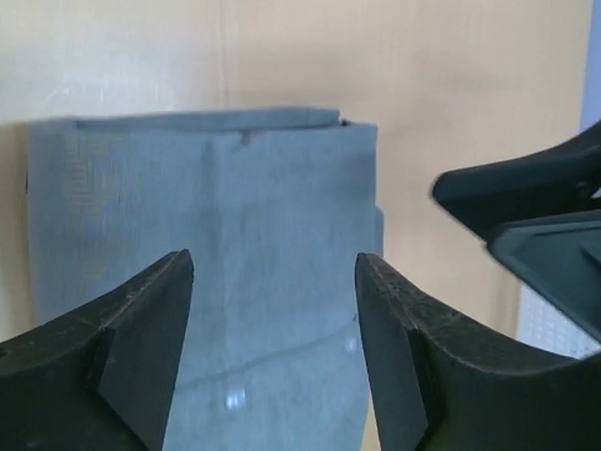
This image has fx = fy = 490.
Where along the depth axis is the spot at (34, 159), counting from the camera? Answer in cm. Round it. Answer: ~19 centimeters
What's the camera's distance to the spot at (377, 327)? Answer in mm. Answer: ~113 millimeters
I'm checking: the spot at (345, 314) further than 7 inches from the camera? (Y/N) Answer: Y
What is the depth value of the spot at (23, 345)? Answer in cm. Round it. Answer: ~8 centimeters
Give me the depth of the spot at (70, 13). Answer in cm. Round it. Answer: ~20 centimeters
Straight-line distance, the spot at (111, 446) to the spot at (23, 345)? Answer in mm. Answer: ~24 millimeters
